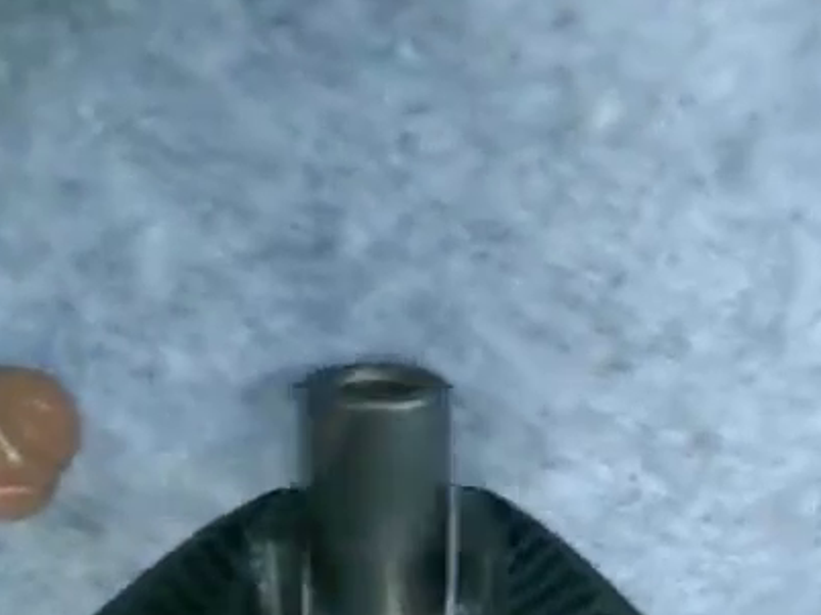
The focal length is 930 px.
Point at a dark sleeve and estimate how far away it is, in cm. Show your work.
Pixel: (374, 460)
Opposite edges: (309, 510), (450, 510)
Apparent span = 450 - 309 = 141 px
Actual span: about 1.7 cm
Depth = focal length * actual span / apparent span = 930 * 1.7 / 141 = 11.2 cm
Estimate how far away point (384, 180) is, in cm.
10.4
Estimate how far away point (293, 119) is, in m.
0.102
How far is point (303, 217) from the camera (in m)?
0.107
